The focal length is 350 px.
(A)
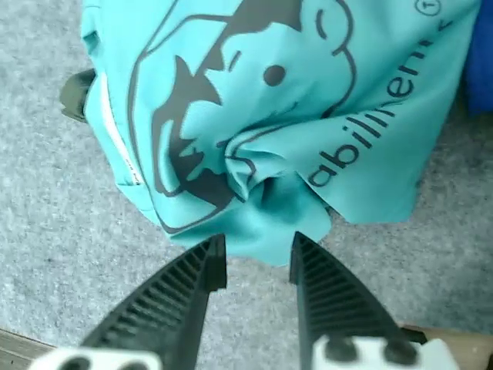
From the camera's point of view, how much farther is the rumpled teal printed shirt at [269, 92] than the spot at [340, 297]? 2.0 inches
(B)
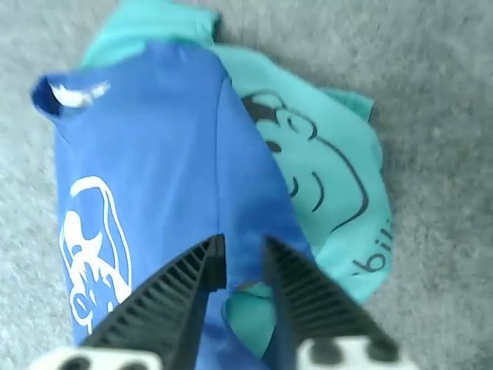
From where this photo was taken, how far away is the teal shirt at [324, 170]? 7.1 inches
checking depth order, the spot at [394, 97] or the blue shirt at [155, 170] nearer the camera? The blue shirt at [155, 170]
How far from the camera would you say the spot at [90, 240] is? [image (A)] 11.3 inches
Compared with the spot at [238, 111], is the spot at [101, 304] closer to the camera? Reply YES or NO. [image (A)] NO
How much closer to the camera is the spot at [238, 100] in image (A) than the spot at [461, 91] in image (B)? 3.1 inches
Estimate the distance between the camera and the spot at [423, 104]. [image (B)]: 9.1 inches
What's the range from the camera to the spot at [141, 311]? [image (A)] 3.6 inches
